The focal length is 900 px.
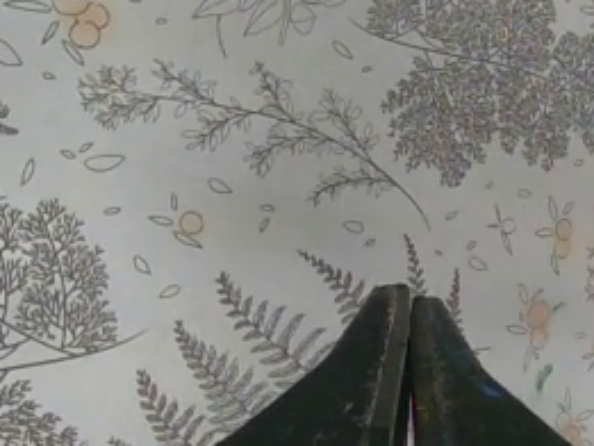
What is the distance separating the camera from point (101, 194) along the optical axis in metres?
0.262

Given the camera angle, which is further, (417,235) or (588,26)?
(588,26)

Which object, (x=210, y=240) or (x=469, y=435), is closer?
(x=469, y=435)

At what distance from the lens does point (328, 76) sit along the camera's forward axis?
29.6 cm

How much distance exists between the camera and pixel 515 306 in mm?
348

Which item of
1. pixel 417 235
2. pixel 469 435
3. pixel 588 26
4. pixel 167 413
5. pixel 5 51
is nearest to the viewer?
pixel 469 435

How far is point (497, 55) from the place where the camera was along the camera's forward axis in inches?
13.06

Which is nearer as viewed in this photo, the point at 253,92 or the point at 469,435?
the point at 469,435

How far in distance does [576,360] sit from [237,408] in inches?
6.27

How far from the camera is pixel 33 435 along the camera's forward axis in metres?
0.259

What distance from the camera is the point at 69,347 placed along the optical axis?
0.262 metres

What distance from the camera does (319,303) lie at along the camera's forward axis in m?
0.302

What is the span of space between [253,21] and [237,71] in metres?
0.017

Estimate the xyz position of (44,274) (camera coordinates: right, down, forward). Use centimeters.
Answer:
(-6.8, 1.4, 25.7)

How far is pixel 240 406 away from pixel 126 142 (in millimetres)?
91

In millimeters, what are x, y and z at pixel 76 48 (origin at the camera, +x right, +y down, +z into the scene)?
(-60, -48, 255)

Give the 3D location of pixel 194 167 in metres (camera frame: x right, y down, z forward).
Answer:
(-0.030, -0.017, 0.275)

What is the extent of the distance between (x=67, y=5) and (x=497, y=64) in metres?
0.160

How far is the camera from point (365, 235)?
308mm

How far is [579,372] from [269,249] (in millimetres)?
163

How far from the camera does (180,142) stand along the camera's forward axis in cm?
27.2

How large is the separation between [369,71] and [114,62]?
88 mm

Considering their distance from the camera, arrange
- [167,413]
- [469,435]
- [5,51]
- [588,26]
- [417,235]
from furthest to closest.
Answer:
[588,26] → [417,235] → [167,413] → [5,51] → [469,435]
